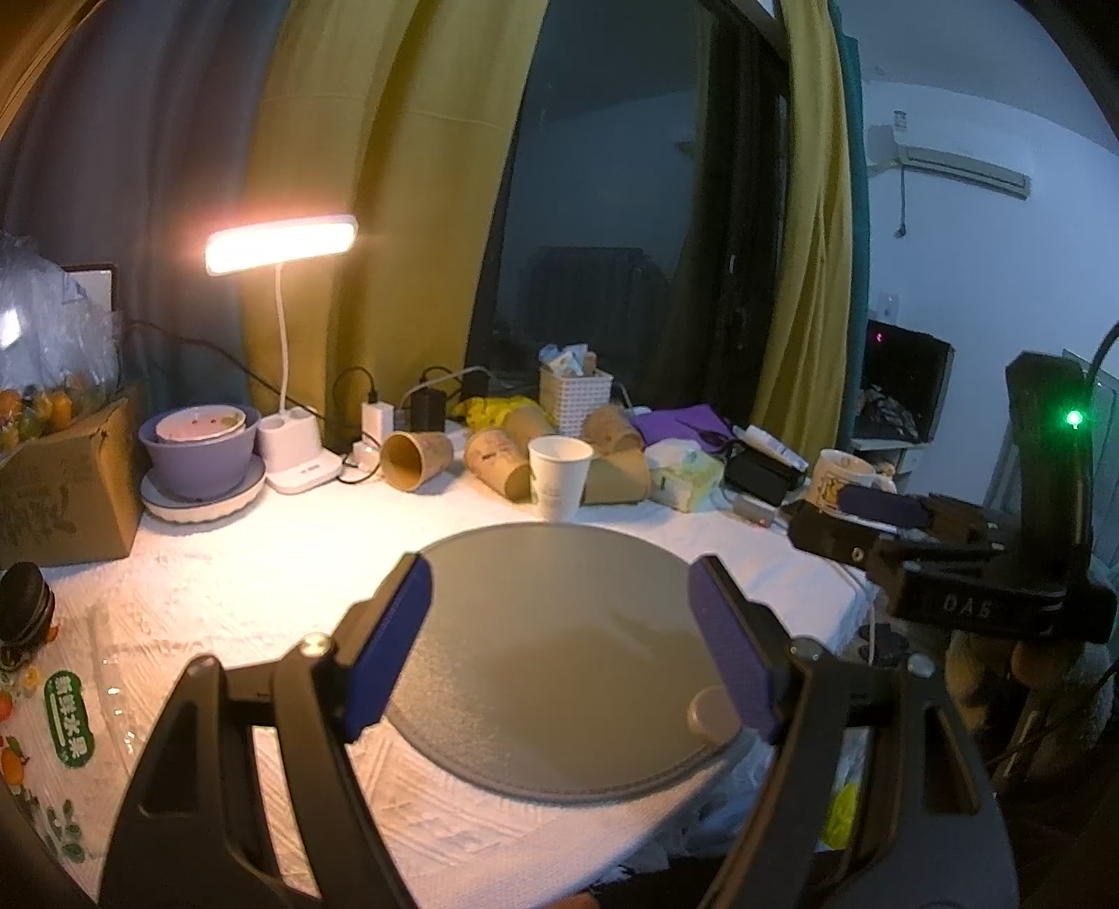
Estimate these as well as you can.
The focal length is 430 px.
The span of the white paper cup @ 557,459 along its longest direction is 3.9 in.
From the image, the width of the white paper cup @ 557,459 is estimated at 2.3 in.
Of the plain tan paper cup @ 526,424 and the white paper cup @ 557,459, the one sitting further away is the plain tan paper cup.
